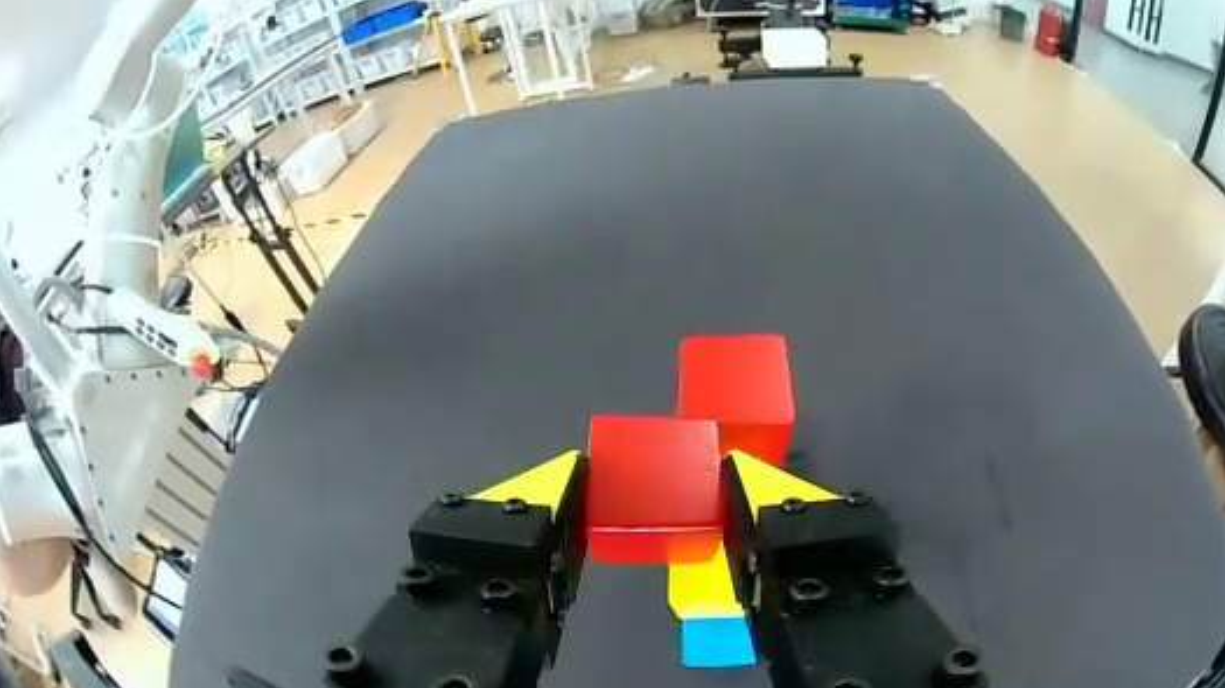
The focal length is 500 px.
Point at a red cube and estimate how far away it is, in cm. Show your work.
Position in the image: (733, 376)
Endpoints: (680, 401), (792, 401)
Span in pixels = 792 - 680 = 112 px
True span ~ 3.0 cm
Distance from the camera = focal length * true span / span in pixels = 500 * 3.0 / 112 = 13.4 cm
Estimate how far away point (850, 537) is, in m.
0.064
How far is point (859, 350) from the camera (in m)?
0.274
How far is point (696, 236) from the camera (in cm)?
36.9
